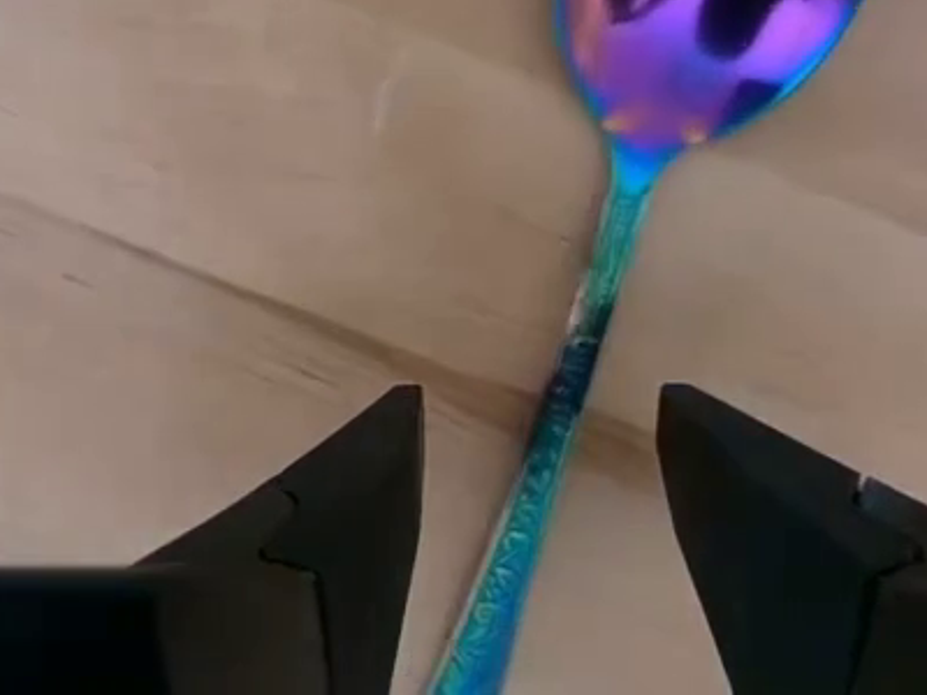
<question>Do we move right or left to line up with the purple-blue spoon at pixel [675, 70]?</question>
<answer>right</answer>
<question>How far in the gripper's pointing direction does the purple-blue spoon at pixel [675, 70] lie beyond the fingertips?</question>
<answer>approximately 1.1 centimetres</answer>
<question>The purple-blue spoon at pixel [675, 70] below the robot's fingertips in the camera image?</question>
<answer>no</answer>
